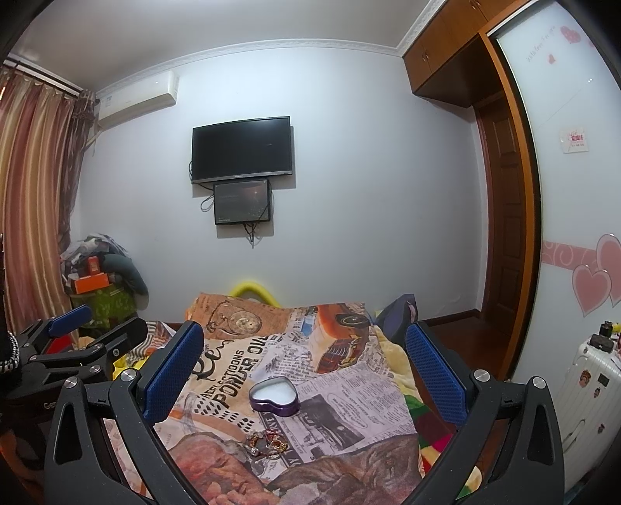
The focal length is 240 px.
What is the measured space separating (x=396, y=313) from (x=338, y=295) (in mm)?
457

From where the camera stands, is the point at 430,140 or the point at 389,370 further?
the point at 430,140

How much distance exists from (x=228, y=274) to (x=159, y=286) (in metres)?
0.620

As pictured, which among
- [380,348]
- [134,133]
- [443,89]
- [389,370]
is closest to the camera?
[389,370]

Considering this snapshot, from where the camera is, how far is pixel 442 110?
1587mm

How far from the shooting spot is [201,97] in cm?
148.6

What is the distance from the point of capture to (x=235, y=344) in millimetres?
626

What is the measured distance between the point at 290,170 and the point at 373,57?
1.363 m

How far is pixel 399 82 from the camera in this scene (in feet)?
5.053

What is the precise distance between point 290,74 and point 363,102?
2.046 feet

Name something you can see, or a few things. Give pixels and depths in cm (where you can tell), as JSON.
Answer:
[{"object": "tin", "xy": [274, 396], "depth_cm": 44.3}, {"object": "jewelry", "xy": [268, 443], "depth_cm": 31.5}, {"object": "white suitcase", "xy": [582, 381]}]

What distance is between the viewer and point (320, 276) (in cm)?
173.5

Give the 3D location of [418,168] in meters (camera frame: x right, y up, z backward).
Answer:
(0.921, 0.700, -1.658)

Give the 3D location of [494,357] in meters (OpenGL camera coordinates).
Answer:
(1.399, -0.736, -1.215)

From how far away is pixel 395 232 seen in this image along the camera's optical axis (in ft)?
5.642

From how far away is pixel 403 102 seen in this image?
157.1 centimetres

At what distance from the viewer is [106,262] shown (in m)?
1.307

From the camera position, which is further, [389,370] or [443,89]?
[443,89]
